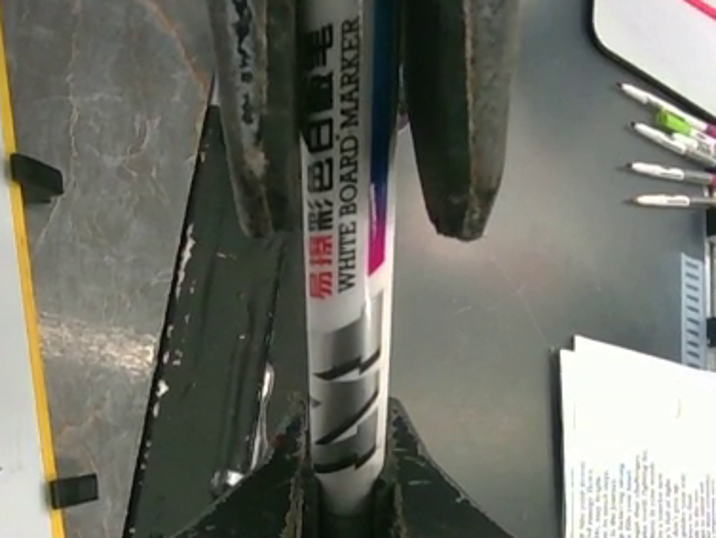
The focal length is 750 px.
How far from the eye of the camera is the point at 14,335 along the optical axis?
13.13 inches

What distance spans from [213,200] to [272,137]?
38.6cm

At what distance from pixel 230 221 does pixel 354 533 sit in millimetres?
359

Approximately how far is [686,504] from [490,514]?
63.0 cm

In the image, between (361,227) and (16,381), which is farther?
(16,381)

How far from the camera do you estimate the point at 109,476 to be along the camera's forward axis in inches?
14.76

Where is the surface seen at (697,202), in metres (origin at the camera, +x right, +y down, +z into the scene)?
(0.334, -0.065, 0.732)

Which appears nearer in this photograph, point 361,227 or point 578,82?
point 361,227

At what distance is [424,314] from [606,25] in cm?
37.4

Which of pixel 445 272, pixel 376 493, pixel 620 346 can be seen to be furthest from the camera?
pixel 620 346

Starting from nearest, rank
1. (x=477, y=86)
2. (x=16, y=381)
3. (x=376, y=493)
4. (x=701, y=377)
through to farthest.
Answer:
(x=477, y=86)
(x=376, y=493)
(x=16, y=381)
(x=701, y=377)

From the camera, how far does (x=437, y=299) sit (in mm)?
526

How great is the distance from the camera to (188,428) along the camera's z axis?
0.404 metres

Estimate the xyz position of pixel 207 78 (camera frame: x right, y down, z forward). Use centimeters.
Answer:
(-9.2, -11.6, 46.2)

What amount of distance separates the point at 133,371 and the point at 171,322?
0.116 feet

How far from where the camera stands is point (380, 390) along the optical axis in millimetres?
96

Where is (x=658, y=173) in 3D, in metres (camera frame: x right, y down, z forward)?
(0.283, -0.089, 0.706)

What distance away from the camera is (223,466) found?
409mm

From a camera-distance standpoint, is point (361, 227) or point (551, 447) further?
point (551, 447)

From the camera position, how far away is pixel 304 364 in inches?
17.79

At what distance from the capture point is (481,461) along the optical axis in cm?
51.6

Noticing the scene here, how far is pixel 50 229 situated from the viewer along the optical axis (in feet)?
1.273

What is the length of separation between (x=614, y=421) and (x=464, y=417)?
157mm
